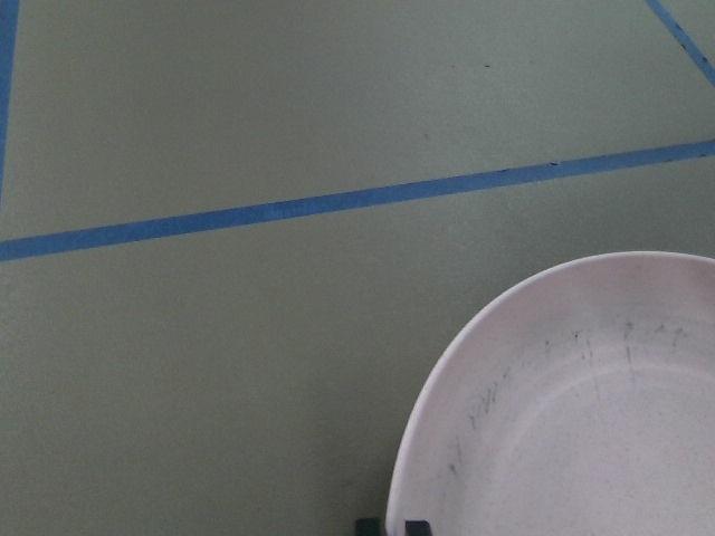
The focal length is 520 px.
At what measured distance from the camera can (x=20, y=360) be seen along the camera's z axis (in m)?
0.196

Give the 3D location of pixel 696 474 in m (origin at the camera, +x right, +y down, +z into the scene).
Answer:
(0.128, 0.077, 0.195)

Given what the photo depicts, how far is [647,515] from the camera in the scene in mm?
186

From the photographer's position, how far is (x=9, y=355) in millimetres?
196

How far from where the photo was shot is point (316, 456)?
0.189m

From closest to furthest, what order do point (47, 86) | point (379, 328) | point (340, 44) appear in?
1. point (379, 328)
2. point (47, 86)
3. point (340, 44)

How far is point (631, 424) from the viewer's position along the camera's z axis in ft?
0.664

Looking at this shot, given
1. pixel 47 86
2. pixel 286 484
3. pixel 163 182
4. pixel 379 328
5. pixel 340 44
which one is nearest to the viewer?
pixel 286 484

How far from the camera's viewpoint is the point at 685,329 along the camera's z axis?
21.0cm

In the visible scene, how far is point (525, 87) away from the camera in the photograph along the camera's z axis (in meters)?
0.298

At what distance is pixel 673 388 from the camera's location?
8.26 inches

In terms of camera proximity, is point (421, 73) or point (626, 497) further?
point (421, 73)

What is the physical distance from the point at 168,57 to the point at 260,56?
5.0 centimetres

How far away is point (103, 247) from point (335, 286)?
10.1 cm

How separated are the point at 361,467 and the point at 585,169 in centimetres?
19.0

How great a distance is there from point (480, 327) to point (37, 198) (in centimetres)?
19.9

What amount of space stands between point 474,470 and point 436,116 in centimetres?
18.1

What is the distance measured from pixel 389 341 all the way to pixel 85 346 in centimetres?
11.9

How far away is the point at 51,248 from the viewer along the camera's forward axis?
0.219 meters

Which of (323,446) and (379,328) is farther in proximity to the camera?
(379,328)

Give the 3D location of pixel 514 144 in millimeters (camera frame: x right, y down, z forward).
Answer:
(83, -67, 275)

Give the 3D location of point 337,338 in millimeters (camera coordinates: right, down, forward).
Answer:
(-8, 28, 212)
